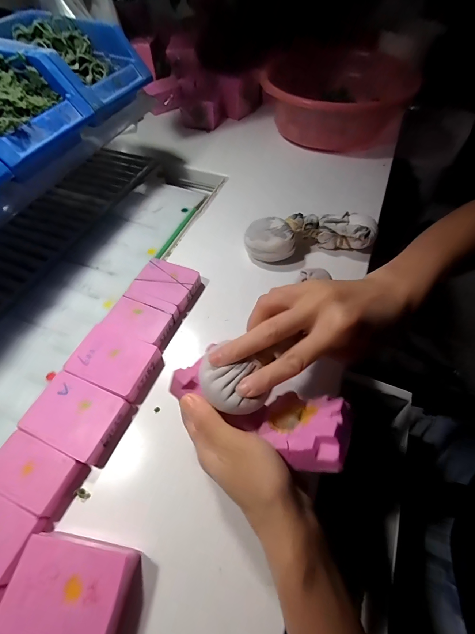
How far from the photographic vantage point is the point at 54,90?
12.56 inches

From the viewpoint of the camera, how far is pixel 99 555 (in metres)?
0.200

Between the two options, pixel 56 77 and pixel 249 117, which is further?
pixel 249 117

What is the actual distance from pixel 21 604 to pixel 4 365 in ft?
0.675

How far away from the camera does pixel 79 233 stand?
0.418 metres

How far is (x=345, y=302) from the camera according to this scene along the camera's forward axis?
0.638 ft

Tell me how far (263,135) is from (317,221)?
1.088 feet

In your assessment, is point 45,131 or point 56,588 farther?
point 45,131

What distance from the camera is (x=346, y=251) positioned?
1.288 ft

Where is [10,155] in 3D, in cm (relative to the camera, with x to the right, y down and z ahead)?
(-21.2, -15.1, 27.2)

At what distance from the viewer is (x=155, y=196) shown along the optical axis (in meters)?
0.462

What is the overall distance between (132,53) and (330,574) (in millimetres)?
577

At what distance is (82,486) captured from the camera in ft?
0.814

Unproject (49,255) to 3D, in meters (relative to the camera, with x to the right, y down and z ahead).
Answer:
(-0.261, -0.086, 0.402)

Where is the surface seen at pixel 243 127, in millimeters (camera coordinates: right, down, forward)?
(13, -387, 591)

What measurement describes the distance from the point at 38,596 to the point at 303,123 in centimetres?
62.9

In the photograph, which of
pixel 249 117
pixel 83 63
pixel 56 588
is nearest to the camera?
pixel 56 588

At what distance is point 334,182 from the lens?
584 mm

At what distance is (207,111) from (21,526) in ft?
2.159

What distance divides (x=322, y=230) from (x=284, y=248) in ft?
0.187

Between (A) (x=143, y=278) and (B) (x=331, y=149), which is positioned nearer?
(A) (x=143, y=278)

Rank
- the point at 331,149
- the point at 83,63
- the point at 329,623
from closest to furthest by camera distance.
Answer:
the point at 329,623 → the point at 83,63 → the point at 331,149

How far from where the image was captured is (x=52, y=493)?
0.234 metres
